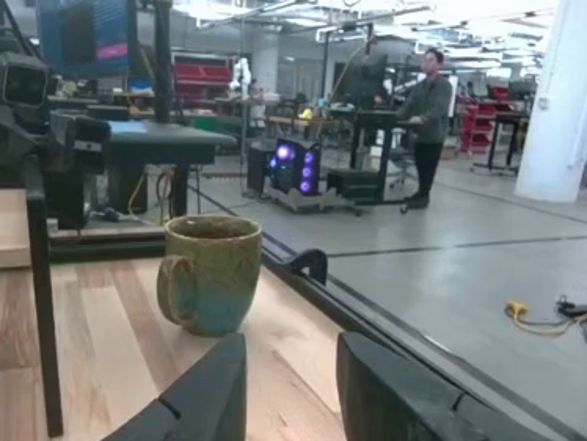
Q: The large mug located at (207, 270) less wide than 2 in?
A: No.
